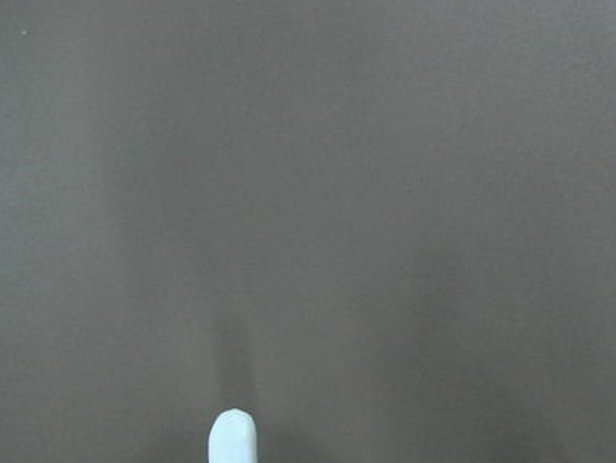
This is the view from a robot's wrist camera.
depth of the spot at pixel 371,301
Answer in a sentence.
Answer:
Looking through the camera, the spot at pixel 371,301 is about 31.3 cm away.
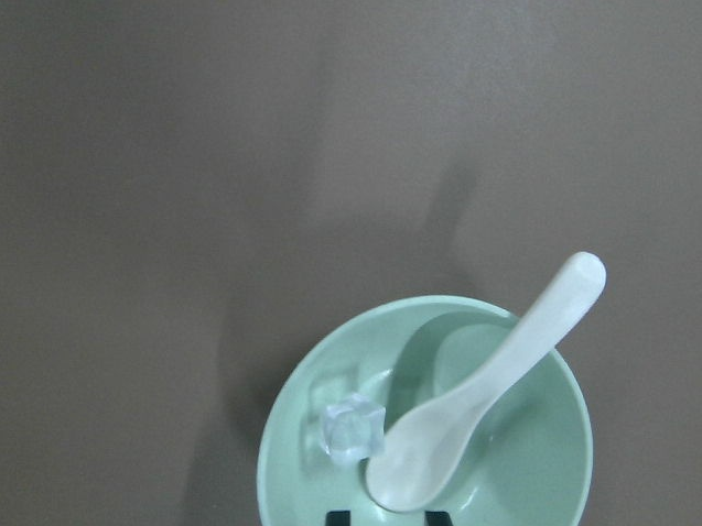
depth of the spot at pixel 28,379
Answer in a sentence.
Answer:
Looking through the camera, the spot at pixel 28,379 is about 22.3 cm away.
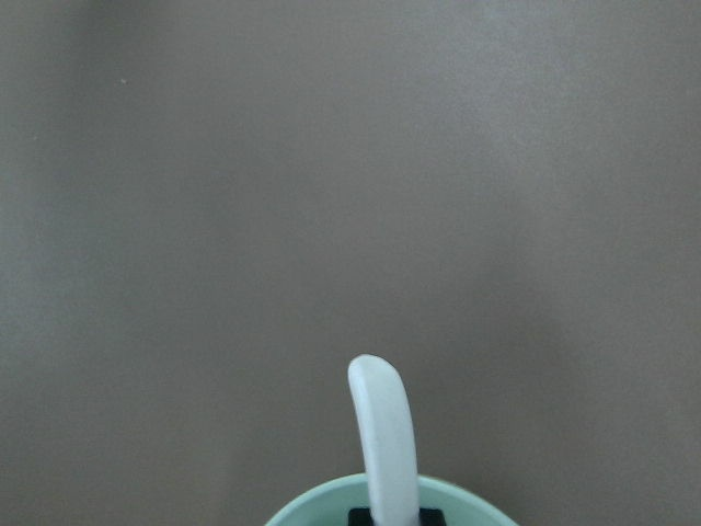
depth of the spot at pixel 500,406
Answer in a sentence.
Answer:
Looking through the camera, the spot at pixel 500,406 is about 23.1 cm away.
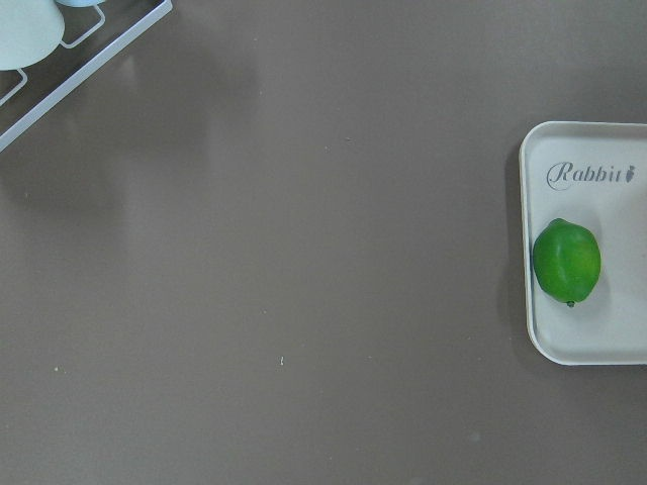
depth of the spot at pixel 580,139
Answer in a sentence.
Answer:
Looking through the camera, the spot at pixel 580,139 is about 44.5 cm away.
